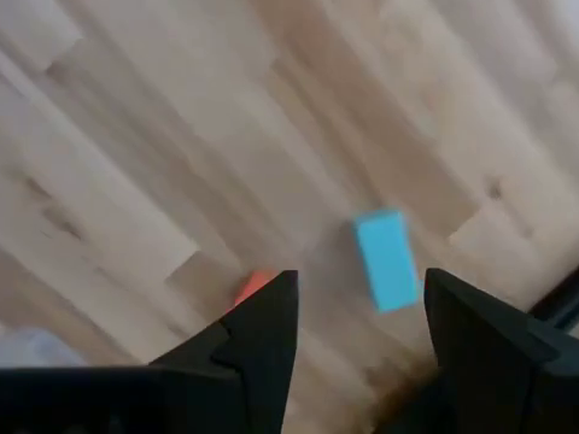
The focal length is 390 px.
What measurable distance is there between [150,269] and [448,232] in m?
0.21

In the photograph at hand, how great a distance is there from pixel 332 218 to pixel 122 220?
0.462ft

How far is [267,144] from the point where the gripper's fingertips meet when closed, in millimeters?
175

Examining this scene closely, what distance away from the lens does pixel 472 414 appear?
0.08 metres

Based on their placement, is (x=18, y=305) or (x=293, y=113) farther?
(x=18, y=305)

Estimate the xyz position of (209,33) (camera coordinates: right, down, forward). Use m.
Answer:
(-0.050, -0.117, 0.254)

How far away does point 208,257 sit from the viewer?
277 mm

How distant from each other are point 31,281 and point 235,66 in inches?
7.79

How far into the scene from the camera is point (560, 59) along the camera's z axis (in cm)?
25.2

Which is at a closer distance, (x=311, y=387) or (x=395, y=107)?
(x=395, y=107)

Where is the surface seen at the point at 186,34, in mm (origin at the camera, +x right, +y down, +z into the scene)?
(-64, -115, 254)

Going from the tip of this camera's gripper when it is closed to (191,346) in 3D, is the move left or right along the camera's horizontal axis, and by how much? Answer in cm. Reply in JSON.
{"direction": "left", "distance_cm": 3.8}

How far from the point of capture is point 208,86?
0.26 metres

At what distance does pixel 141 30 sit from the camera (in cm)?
25.4

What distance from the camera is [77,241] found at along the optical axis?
27.5 cm

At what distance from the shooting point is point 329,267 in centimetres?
27.7

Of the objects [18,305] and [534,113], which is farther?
[18,305]

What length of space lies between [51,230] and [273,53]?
187 mm

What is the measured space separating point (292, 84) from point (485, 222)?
6.58 inches

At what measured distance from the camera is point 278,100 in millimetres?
260

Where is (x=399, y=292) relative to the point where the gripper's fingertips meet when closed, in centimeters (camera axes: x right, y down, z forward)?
(5.0, 3.0, 14.0)

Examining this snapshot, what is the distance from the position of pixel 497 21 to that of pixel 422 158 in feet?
0.34

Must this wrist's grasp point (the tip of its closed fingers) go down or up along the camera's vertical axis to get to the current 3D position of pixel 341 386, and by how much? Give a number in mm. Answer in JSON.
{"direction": "down", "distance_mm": 109}

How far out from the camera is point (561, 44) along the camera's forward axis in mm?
251

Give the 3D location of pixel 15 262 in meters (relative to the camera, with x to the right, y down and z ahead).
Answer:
(-0.181, 0.030, 0.278)
